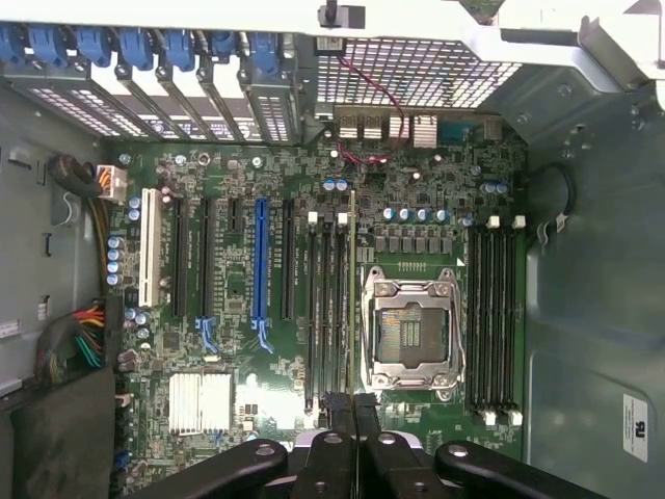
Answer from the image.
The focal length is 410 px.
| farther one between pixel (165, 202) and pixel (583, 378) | pixel (165, 202) |
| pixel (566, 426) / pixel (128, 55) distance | 33.7 centimetres |
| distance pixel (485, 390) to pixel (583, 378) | 7.8 centimetres |
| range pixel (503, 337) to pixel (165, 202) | 27.7 centimetres |
